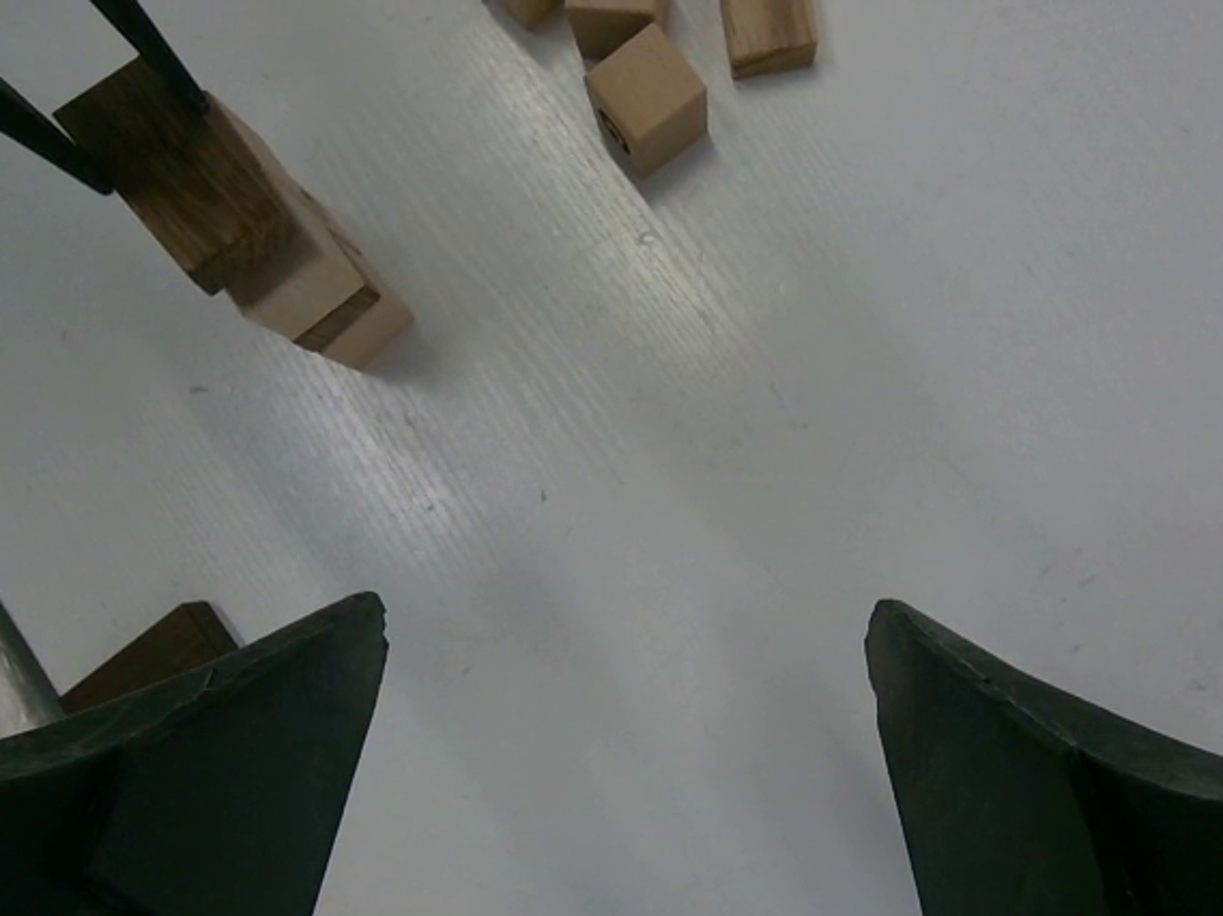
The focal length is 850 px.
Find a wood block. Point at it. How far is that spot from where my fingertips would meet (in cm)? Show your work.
Where the fingertips would meet: pixel (623, 616), depth ≈ 14.9 cm
Wood block: pixel (648, 95), depth ≈ 27.4 cm
Forward = object depth − fingertip depth = 27.4 − 14.9 = 12.5 cm
Right of the fingertips ≈ 0.3 cm
Down from the fingertips ≈ -15.4 cm
Distance = √(forward² + right² + down²) = √(12.5² + 0.3² + (-15.4)²) = 19.8 cm
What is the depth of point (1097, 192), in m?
0.291
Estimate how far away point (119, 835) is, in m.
0.078
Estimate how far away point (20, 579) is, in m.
0.317
